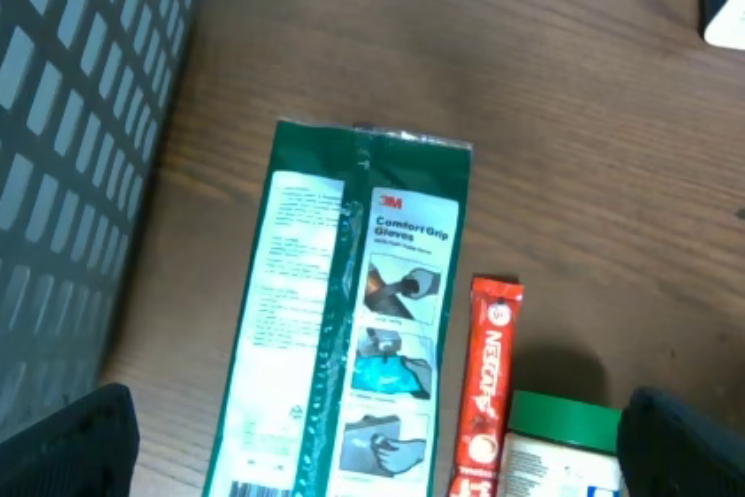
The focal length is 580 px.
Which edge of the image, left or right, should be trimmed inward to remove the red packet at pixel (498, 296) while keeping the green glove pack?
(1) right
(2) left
(1) right
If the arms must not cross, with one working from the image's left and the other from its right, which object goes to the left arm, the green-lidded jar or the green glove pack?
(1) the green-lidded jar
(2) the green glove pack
(2) the green glove pack
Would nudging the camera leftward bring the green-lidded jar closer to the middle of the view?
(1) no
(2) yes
(1) no
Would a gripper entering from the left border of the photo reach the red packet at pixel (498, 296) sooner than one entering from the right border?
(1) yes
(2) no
(2) no
